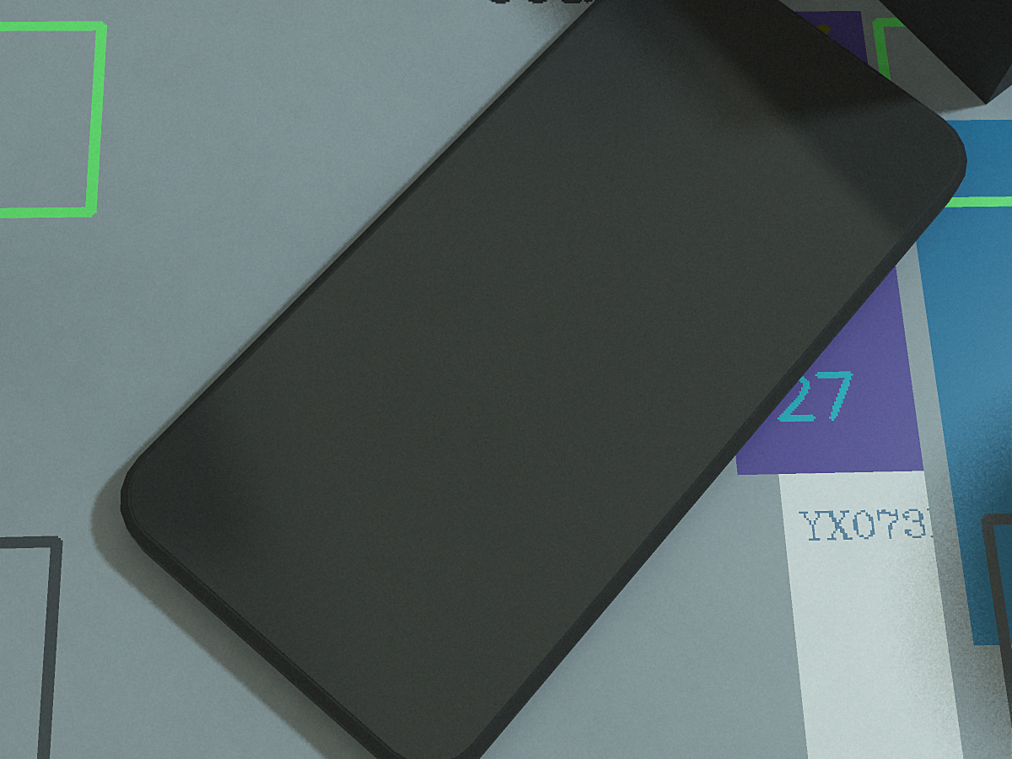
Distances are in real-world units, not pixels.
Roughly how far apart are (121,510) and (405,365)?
2.05 inches

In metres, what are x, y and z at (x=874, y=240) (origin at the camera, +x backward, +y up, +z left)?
(-0.286, 0.024, -0.065)

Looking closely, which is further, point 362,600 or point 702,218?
point 702,218

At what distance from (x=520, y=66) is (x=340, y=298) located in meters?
0.06

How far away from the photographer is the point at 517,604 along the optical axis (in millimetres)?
259

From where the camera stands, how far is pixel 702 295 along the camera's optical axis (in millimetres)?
280

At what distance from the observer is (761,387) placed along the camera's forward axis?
0.28 m

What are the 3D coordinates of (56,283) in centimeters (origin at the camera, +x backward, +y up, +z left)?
(-28.4, 1.7, 7.9)

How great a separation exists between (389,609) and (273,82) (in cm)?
10.4

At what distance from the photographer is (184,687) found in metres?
0.26

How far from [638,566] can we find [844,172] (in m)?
0.08

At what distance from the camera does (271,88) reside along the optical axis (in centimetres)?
30.0

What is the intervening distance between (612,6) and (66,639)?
148 mm

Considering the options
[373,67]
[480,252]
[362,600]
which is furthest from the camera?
[373,67]

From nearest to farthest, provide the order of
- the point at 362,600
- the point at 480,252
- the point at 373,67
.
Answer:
1. the point at 362,600
2. the point at 480,252
3. the point at 373,67

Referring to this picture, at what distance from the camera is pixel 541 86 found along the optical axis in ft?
0.96

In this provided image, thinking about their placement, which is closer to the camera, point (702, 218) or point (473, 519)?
point (473, 519)

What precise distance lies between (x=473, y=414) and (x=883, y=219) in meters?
0.08

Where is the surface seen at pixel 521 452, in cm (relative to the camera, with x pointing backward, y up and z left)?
(-26.8, -1.2, -0.3)

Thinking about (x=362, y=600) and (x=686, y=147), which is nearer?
(x=362, y=600)

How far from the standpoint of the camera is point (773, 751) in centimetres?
26.1

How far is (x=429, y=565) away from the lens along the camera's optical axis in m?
0.26

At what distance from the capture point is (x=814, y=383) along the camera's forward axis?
0.28 metres
